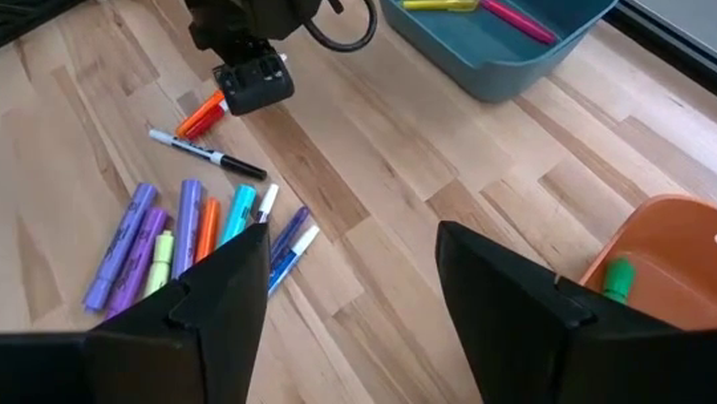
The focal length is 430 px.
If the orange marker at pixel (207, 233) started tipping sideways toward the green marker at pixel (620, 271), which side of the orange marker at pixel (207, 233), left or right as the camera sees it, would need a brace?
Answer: right
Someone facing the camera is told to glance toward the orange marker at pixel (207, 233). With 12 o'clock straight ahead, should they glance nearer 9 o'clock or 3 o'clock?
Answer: 3 o'clock
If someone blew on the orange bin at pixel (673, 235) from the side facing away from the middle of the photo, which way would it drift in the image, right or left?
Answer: left
